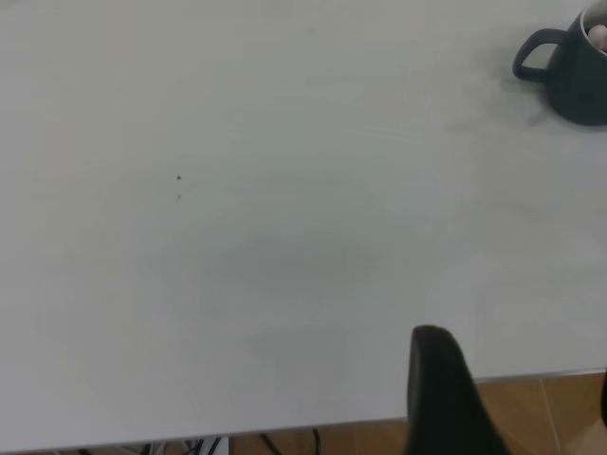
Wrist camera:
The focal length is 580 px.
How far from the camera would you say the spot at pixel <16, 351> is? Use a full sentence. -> From where the picture was taken, the spot at pixel <16, 351> is about 48.3 centimetres away.
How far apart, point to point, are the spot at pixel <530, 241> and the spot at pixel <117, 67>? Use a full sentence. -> Going straight from the spot at pixel <530, 241> to the spot at pixel <117, 67> covers 44.3 centimetres.
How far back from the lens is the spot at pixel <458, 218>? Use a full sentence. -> Measured from the camera, the spot at pixel <458, 218> is 51.9 centimetres away.
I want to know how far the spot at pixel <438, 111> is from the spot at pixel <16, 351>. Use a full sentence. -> The spot at pixel <16, 351> lies at a distance from the spot at pixel <438, 111> of about 43.5 centimetres.
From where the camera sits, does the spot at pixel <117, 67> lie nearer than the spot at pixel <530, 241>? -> nope
